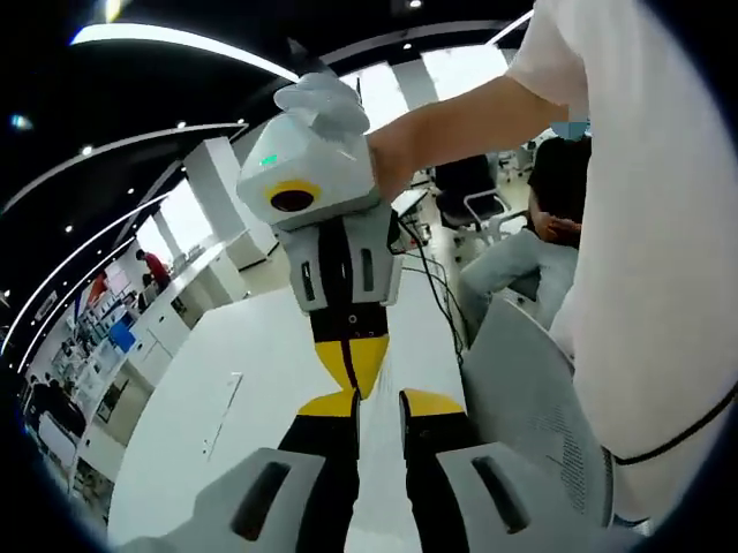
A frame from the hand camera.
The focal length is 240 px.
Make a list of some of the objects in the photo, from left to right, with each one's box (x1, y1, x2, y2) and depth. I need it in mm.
1. white cabinet: [197, 252, 248, 306]; 2713 mm
2. black office chair: [435, 156, 510, 242]; 1570 mm

